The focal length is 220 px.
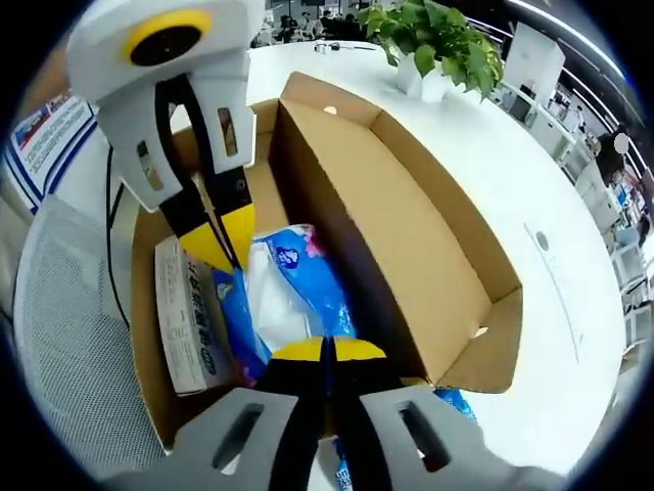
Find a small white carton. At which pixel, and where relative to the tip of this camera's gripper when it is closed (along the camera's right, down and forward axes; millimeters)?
[183,317], offset (-106, -6, -16)

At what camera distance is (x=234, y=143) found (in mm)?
98

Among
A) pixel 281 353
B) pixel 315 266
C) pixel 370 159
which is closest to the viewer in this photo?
pixel 281 353

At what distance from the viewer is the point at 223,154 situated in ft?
0.31

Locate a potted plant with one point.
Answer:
(434, 42)

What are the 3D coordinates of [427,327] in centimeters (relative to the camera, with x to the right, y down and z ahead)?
(5.2, 4.5, 9.7)

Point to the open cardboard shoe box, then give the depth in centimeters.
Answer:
[409, 246], 13.5 centimeters

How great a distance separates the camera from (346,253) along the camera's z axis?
0.14 m

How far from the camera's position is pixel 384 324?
10.9 cm

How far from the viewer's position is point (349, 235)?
12.8 centimetres

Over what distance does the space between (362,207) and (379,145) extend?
0.555 feet

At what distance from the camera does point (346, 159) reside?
0.564ft

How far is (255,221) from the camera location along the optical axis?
0.23 meters

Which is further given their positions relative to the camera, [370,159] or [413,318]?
[370,159]

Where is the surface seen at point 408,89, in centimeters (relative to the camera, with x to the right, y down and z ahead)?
(20.6, -39.2, 42.4)

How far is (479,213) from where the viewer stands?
181 millimetres

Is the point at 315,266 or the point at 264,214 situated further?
the point at 264,214

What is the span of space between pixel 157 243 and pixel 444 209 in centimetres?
28.9

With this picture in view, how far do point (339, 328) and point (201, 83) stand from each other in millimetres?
158

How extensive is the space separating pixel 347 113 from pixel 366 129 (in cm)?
3.7
